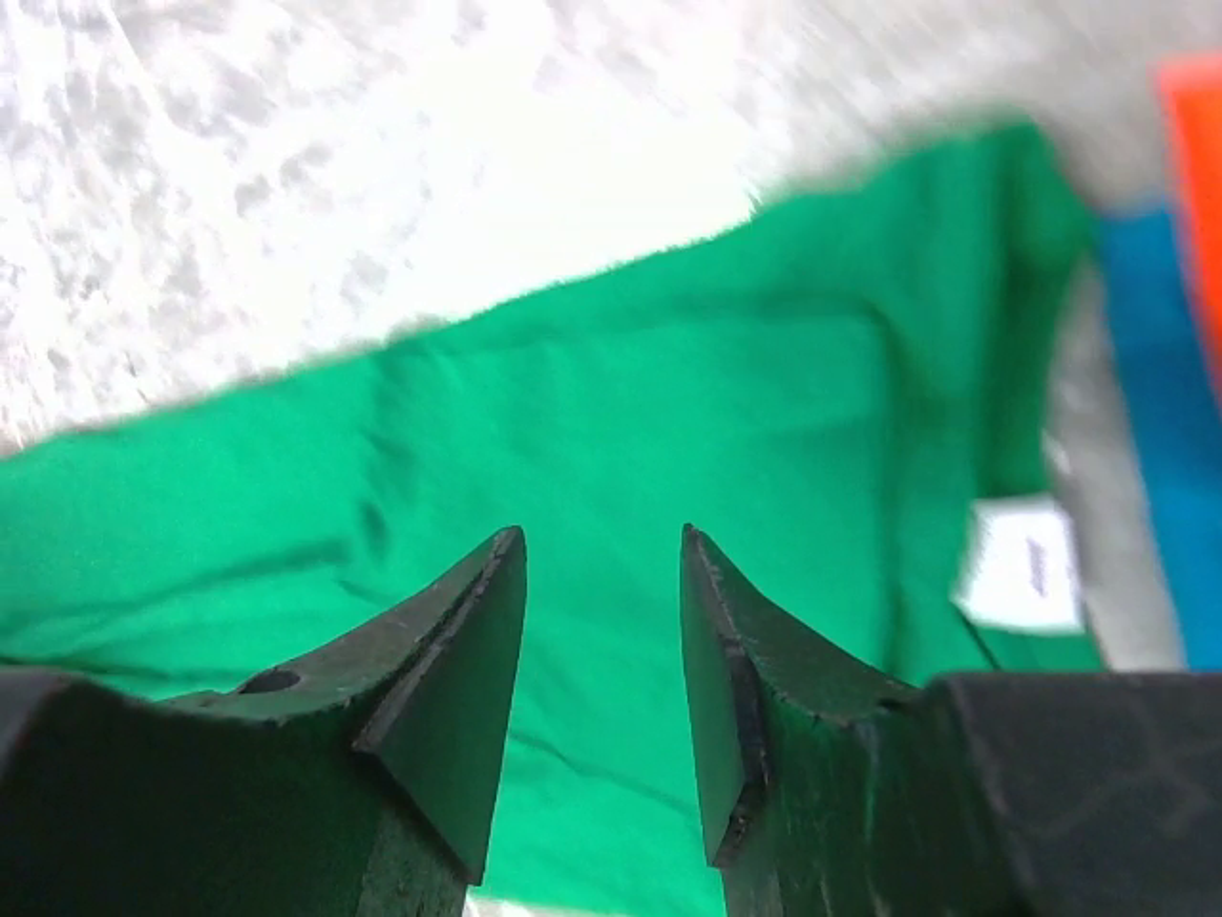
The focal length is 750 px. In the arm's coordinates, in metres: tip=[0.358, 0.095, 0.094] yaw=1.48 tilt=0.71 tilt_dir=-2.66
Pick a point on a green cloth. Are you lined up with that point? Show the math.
Green cloth: at (804, 383)
Where the gripper would land if it went straight down: (718, 451)
Error right in the picture ≈ 0.023 m
Error up in the picture ≈ 0.022 m
Picture right, in the arm's axes = (cos(yaw), sin(yaw)) = (cos(1.48), sin(1.48)) = (0.091, 0.996)
Picture up, in the arm's axes = (-sin(yaw), cos(yaw)) = (-0.996, 0.091)
Move = error right · picture right + error up · picture up = 0.023 · (0.091, 0.996) + 0.022 · (-0.996, 0.091) = (-0.020, 0.025) m
New position = tip + move = (0.358, 0.095) + (-0.020, 0.025) = (0.338, 0.120) m
Distance to move = √((-0.020)² + 0.025²) = 0.032 m
Lined up (within 0.02 m)? 0.032 ≥ 0.02, so no
